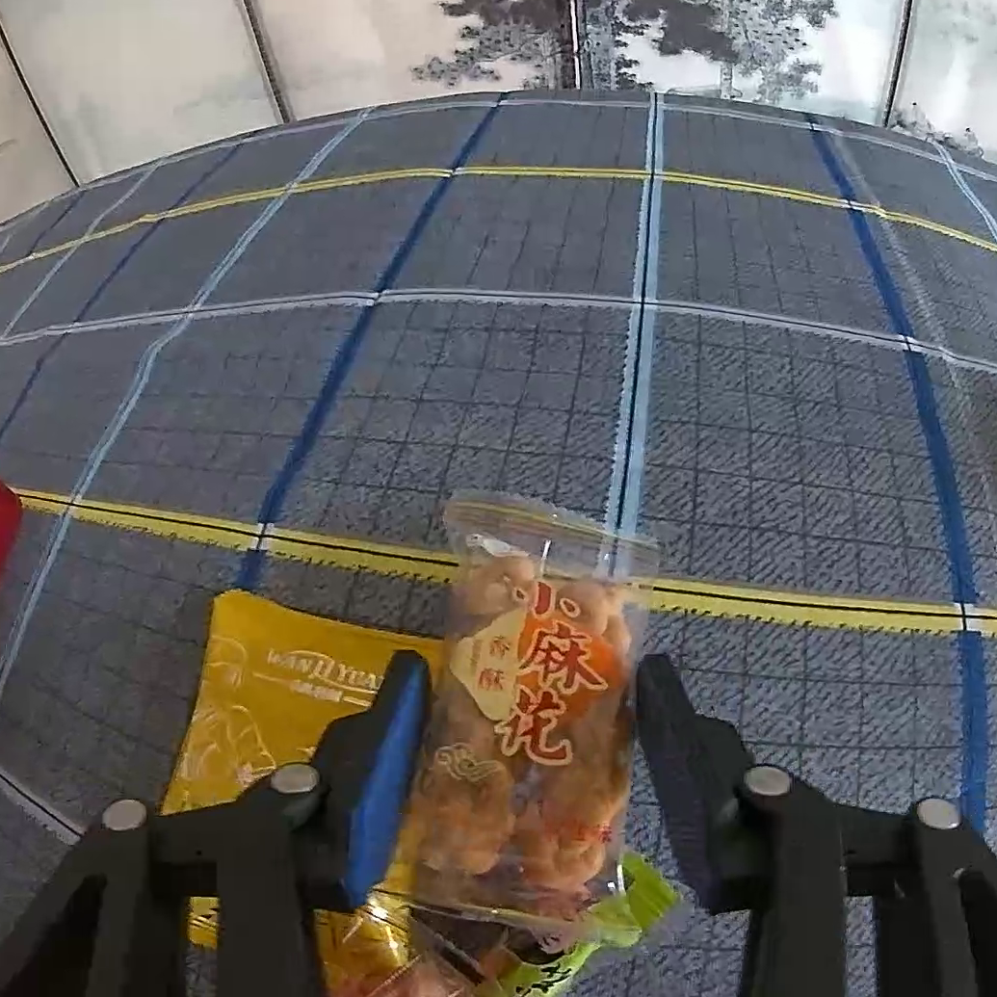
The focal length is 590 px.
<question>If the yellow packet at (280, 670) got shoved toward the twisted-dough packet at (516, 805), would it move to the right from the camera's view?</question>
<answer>Yes.</answer>
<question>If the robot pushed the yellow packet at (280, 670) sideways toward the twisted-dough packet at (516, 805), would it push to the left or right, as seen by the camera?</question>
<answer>Right.</answer>
